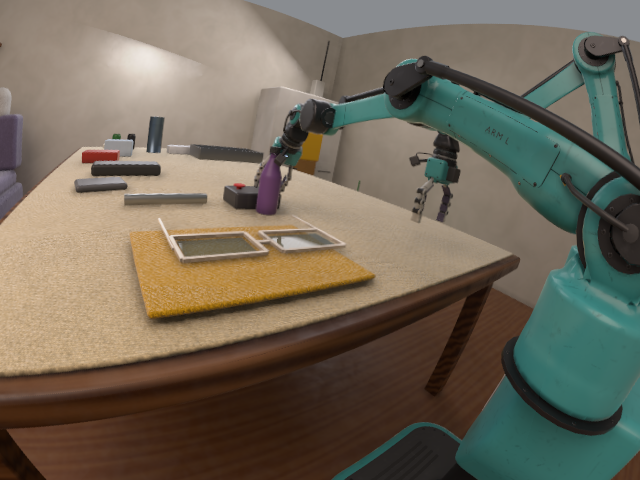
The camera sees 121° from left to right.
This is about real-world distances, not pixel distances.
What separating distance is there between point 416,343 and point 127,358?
5.315 feet

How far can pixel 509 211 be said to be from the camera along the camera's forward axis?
247.2 cm

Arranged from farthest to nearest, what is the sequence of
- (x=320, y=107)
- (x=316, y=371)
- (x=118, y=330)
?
(x=316, y=371) → (x=320, y=107) → (x=118, y=330)

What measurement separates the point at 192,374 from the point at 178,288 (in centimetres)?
13.1

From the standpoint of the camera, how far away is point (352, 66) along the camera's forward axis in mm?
3907

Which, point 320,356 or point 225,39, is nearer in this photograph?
point 320,356

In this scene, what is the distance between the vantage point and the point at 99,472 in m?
0.551

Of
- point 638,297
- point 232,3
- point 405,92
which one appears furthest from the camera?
point 232,3

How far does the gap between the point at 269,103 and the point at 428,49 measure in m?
2.050

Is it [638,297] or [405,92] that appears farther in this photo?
[405,92]

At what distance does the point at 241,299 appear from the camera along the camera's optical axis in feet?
1.229

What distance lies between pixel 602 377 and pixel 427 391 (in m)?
1.254

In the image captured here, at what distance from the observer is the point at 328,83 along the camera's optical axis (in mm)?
4188

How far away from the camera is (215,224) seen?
682 mm

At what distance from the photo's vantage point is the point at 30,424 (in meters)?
0.158

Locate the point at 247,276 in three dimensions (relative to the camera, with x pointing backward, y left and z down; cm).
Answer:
(-43.6, 10.7, 5.4)

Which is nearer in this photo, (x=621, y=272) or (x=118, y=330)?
(x=621, y=272)

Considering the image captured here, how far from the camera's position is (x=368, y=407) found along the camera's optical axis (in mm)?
1108

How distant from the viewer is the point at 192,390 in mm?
272

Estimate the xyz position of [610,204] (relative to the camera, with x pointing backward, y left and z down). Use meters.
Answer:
(-0.165, -0.236, -0.029)

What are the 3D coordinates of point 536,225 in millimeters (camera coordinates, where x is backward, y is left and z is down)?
(-2266, -1961, -131)

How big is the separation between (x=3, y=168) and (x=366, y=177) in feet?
13.638

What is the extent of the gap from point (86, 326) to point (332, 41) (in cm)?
482.0
